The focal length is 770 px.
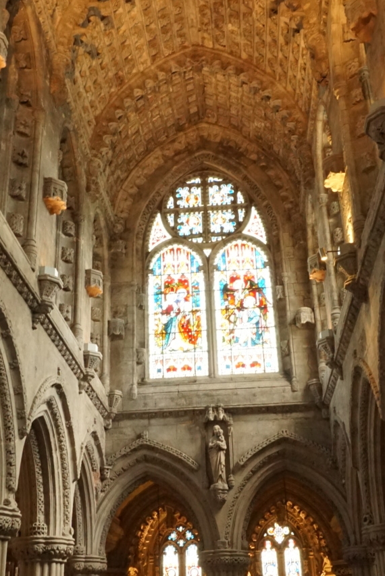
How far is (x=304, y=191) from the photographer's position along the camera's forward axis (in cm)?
1926

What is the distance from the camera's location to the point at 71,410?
14.2 meters

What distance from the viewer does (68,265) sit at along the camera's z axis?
52.0 feet

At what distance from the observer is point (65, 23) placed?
14.8m

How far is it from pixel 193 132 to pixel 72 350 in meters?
9.05

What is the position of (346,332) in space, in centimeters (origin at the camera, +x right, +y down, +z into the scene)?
(278, 80, 1387)

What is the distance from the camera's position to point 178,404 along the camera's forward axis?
59.9 feet

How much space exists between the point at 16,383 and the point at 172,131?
38.6 feet

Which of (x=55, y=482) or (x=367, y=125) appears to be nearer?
(x=367, y=125)

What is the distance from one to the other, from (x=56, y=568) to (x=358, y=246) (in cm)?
737

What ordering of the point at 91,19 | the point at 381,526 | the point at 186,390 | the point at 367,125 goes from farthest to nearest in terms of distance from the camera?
the point at 186,390 → the point at 91,19 → the point at 381,526 → the point at 367,125

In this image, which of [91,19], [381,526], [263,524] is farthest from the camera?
[263,524]

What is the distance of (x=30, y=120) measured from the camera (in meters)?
13.4

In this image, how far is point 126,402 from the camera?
18506mm

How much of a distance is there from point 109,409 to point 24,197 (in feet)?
21.9

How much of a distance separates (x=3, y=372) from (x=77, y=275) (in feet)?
18.5

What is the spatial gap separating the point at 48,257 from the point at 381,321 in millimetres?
5985

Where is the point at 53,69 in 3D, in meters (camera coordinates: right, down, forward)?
(-2.62, -4.09, 14.35)

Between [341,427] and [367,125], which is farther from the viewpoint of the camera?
[341,427]

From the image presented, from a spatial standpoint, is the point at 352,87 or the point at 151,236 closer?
the point at 352,87

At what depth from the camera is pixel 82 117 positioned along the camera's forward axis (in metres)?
17.1

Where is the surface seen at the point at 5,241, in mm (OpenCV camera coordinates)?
(-2593, -644, 10586)

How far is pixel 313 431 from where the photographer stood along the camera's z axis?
17702mm
